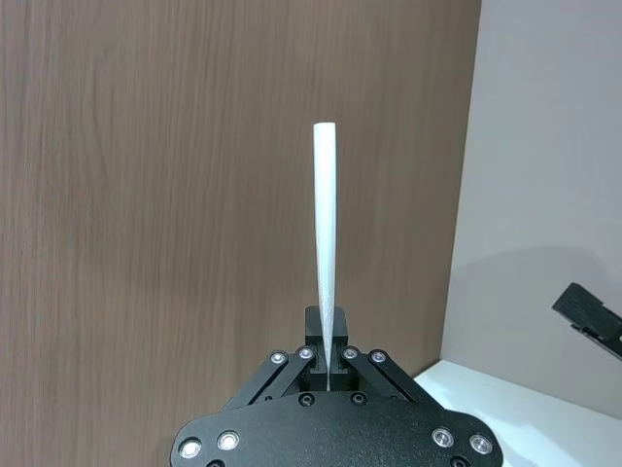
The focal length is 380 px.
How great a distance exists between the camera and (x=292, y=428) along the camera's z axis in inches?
4.59

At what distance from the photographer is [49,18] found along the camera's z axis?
0.218 m

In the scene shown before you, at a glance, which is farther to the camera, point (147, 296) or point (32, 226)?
point (147, 296)

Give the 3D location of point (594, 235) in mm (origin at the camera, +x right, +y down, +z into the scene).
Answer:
(459, 1, 611)

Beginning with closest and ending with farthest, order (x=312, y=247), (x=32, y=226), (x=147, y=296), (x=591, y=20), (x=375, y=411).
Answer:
(x=375, y=411), (x=32, y=226), (x=147, y=296), (x=312, y=247), (x=591, y=20)

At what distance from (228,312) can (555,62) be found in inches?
25.91

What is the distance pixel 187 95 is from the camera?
29.0 centimetres

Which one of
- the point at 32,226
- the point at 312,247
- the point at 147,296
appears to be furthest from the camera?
the point at 312,247

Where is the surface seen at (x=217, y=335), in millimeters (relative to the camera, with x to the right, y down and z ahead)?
(-83, 89, 341)

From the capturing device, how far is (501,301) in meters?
0.699

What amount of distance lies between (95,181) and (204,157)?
86mm

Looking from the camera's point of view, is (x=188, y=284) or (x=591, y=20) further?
(x=591, y=20)

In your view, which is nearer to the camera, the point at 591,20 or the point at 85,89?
the point at 85,89

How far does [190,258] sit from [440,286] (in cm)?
55.3

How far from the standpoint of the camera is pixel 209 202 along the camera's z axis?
1.043ft

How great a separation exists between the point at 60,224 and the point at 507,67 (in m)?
0.729

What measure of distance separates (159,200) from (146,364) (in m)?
0.126

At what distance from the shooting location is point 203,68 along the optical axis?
0.297 metres

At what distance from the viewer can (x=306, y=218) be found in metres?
0.413

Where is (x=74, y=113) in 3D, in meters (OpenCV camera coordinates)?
(-0.146, -0.075, 0.234)

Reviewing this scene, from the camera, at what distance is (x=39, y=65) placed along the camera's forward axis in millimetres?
218

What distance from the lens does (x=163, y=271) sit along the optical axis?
0.965ft

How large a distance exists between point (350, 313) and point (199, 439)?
40.2 centimetres
